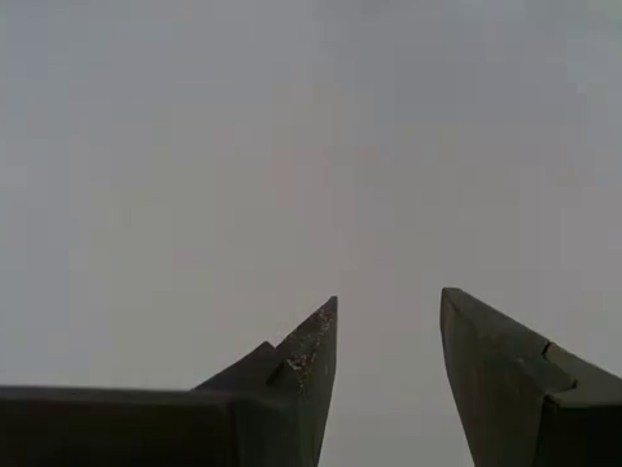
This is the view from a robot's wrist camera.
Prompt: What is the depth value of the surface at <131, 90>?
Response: 35.2 centimetres

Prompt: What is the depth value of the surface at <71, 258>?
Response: 29.0 centimetres

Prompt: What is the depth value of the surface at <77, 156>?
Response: 32.8 centimetres

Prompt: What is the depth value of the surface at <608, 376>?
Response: 5.9 centimetres

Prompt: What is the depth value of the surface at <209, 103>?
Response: 33.7 centimetres

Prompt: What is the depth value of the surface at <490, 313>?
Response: 8.4 centimetres

